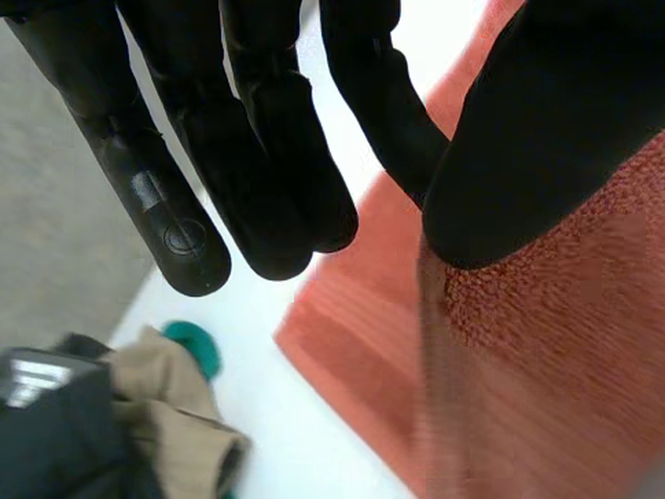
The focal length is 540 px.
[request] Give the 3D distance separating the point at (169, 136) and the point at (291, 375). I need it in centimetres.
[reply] Somewhere around 45.3 cm.
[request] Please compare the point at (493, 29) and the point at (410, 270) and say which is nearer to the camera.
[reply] Closer: the point at (410, 270)
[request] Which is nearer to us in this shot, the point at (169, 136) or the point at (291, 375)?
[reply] The point at (291, 375) sits closer.
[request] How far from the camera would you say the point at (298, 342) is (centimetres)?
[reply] 38.1 cm.
